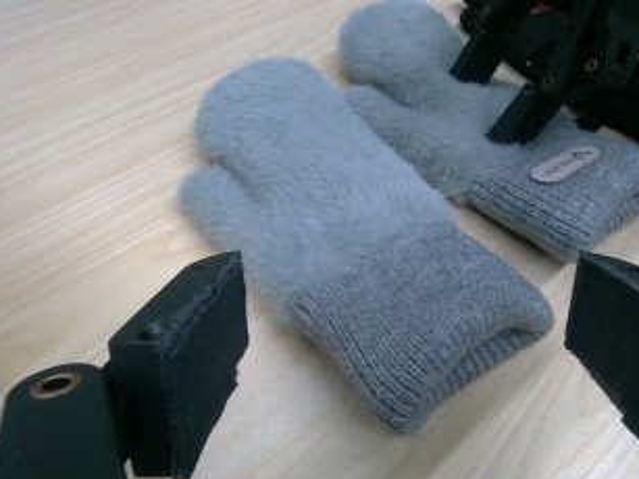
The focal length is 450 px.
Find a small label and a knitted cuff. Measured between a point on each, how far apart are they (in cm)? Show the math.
Small label: at (571, 161), depth ≈ 21.7 cm
Knitted cuff: at (431, 311), depth ≈ 16.2 cm
Offset across the image ≈ 9.9 cm
Depth offset = 21.7 − 16.2 = 5.5 cm
Total distance = √(offset across the image² + depth offset²) = √(9.9² + 5.5²) = 11.3 cm
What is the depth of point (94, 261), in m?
0.213
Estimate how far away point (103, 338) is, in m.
0.188
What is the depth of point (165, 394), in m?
0.066
